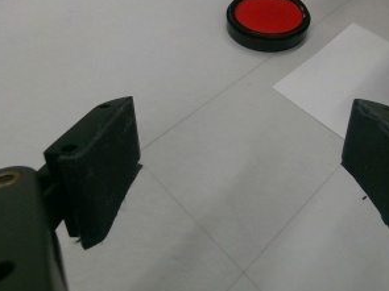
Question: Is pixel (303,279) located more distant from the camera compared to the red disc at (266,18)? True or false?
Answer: false

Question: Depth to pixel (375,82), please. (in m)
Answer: 0.197 m, roughly.

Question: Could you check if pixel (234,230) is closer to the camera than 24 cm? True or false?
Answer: true

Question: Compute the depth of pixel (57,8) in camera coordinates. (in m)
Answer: Pixel (57,8) sits about 0.270 m away.

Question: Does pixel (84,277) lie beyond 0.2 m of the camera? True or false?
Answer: false

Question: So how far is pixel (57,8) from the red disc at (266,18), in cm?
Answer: Estimated: 18.9 cm.

